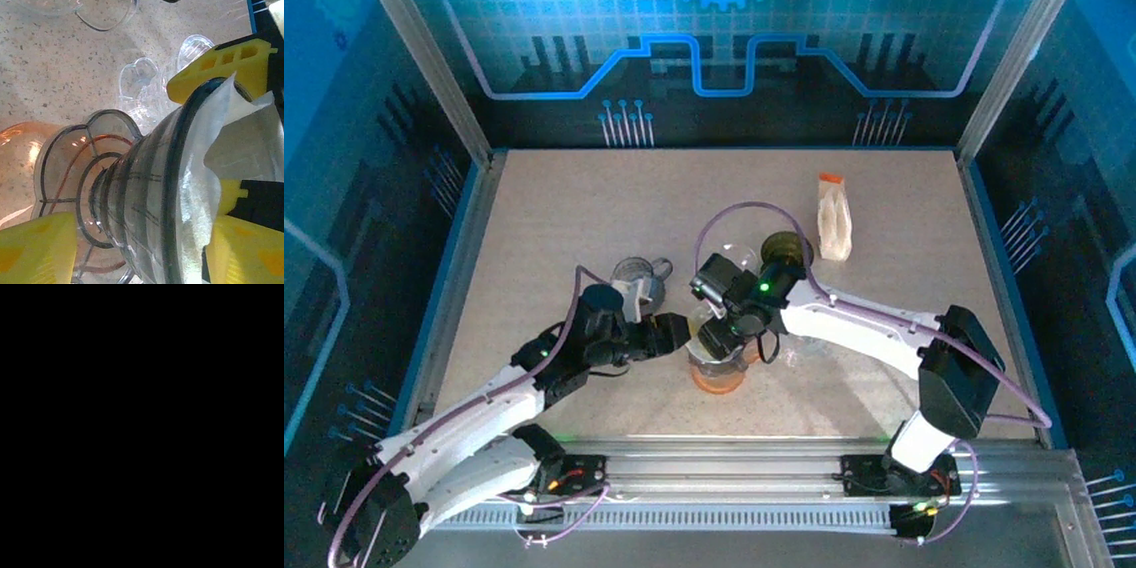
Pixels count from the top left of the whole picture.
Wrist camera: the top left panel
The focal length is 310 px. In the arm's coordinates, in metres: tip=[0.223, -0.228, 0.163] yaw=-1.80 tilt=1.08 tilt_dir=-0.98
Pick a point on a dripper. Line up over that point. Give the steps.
Dripper: at (144, 189)
Spot straight below the gripper: (132, 228)
Gap right in the image ~ 0.001 m
Gap up in the image ~ 0.012 m
Image right, in the arm's axes = (cos(yaw), sin(yaw)) = (cos(-1.80), sin(-1.80)) = (-0.227, -0.974)
Image up, in the arm's axes = (-sin(yaw), cos(yaw)) = (0.974, -0.227)
Move = gap right * image right + gap up * image up = 0.001 * (-0.227, -0.974) + 0.012 * (0.974, -0.227) = (0.011, -0.004) m
New position = tip + move = (0.223, -0.228) + (0.011, -0.004) = (0.234, -0.232) m
Length of the move = sqrt(0.011**2 + (-0.004)**2) = 0.012 m
Lined up before moving (within 0.02 m)? 0.012 < 0.02, so yes
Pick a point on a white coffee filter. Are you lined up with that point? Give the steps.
White coffee filter: at (232, 132)
Spot straight below the gripper: (132, 228)
Gap right in the image ~ 0.043 m
Gap up in the image ~ 0.034 m
Image right, in the arm's axes = (cos(yaw), sin(yaw)) = (cos(-1.80), sin(-1.80)) = (-0.227, -0.974)
Image up, in the arm's axes = (-sin(yaw), cos(yaw)) = (0.974, -0.227)
Move = gap right * image right + gap up * image up = 0.043 * (-0.227, -0.974) + 0.034 * (0.974, -0.227) = (0.023, -0.050) m
New position = tip + move = (0.223, -0.228) + (0.023, -0.050) = (0.246, -0.278) m
Length of the move = sqrt(0.023**2 + (-0.050)**2) = 0.055 m
Lined up (within 0.02 m)? 0.055 >= 0.02, so no
